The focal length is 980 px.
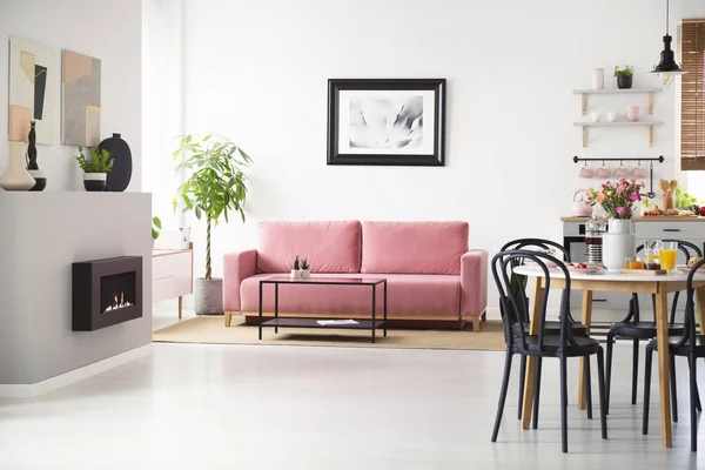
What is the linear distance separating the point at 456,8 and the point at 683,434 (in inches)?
209

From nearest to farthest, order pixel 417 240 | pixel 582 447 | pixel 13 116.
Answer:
pixel 582 447
pixel 13 116
pixel 417 240

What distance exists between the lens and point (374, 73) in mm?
8898

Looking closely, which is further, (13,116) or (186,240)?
(186,240)

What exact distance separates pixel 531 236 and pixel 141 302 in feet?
12.5

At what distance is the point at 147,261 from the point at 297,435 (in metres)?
2.61

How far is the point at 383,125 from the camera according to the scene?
8.90 m

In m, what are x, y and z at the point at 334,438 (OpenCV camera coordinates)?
(-0.08, 0.88, 4.24)

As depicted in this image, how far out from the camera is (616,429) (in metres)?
4.46

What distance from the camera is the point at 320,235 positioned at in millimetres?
8430

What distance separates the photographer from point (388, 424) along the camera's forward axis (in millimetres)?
4512

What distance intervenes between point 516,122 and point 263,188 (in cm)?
238

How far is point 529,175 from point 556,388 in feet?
11.7

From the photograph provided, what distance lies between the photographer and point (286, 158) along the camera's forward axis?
29.7 ft

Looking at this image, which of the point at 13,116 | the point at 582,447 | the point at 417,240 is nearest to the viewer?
the point at 582,447

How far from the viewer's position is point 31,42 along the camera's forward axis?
218 inches

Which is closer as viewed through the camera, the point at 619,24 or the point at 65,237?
the point at 65,237

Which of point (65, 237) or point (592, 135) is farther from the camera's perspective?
point (592, 135)

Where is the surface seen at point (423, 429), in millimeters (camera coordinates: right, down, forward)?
(320, 877, 4418)

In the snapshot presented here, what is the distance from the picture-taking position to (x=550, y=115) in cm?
868

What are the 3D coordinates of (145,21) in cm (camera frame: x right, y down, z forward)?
(-192, -197, 905)

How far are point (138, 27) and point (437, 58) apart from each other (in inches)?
118

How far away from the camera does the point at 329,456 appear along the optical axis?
3938 mm
